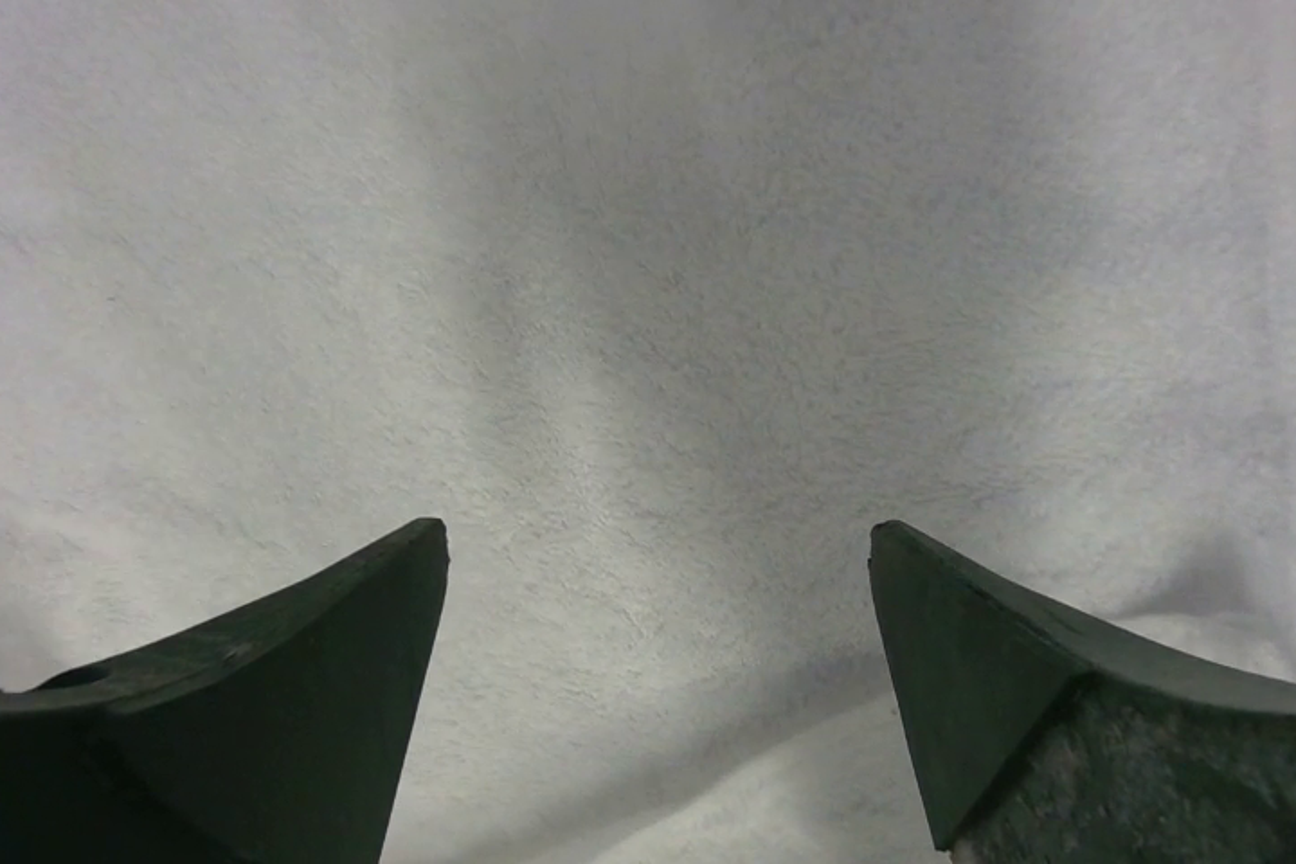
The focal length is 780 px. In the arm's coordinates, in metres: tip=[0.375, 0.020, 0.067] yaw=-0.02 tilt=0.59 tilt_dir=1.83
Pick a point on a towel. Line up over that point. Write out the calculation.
Towel: pixel (672, 287)
Going straight down, the gripper lands at: (703, 429)
Error right in the image ≈ -0.009 m
Error up in the image ≈ 0.038 m
Image right, in the arm's axes = (cos(yaw), sin(yaw)) = (cos(-0.02), sin(-0.02)) = (1.000, -0.020)
Image up, in the arm's axes = (-sin(yaw), cos(yaw)) = (0.020, 1.000)
Move = error right · image right + error up · image up = -0.009 · (1.000, -0.020) + 0.038 · (0.020, 1.000) = (-0.008, 0.038) m
New position = tip + move = (0.375, 0.020) + (-0.008, 0.038) = (0.367, 0.058) m
Length of the move = √((-0.008)² + 0.038²) = 0.039 m
Lined up already (within 0.02 m)? 0.039 ≥ 0.02, so no
